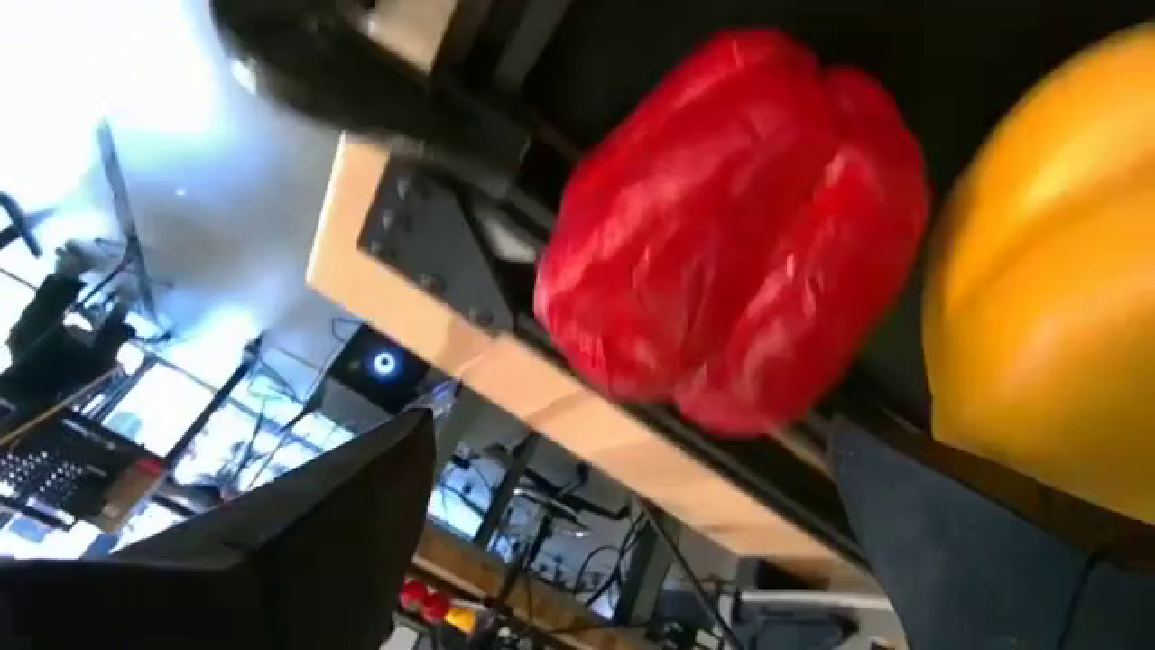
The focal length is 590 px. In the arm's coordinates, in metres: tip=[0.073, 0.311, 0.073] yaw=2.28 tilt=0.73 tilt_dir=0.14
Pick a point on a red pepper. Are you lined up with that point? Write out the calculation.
Red pepper: at (739, 232)
Where the gripper would land, going straight down: (658, 387)
Offset right in the image ≈ 0.006 m
Offset up in the image ≈ 0.028 m
Image right, in the arm's axes = (cos(yaw), sin(yaw)) = (cos(2.28), sin(2.28)) = (-0.651, 0.759)
Image up, in the arm's axes = (-sin(yaw), cos(yaw)) = (-0.759, -0.651)
Move = offset right × image right + offset up × image up = 0.006 × (-0.651, 0.759) + 0.028 × (-0.759, -0.651) = (-0.025, -0.014) m
Goal = tip + move = (0.073, 0.311) + (-0.025, -0.014) = (0.048, 0.297) m
Distance to move = √((-0.025)² + (-0.014)²) = 0.029 m
Lined up (within 0.02 m)? 0.029 ≥ 0.02, so no
